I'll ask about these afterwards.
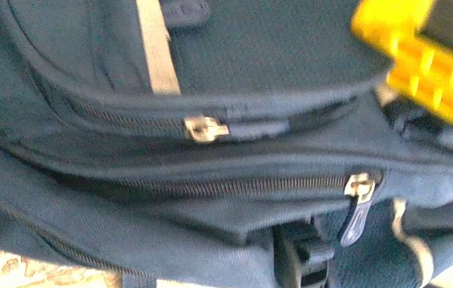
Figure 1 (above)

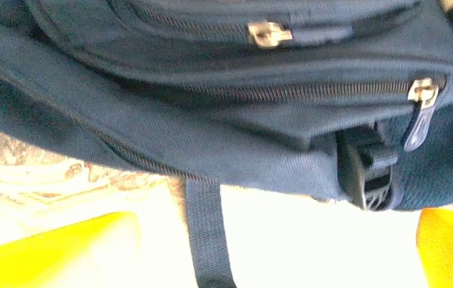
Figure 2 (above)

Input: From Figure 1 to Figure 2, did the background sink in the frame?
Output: no
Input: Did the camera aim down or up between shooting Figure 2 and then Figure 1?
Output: up
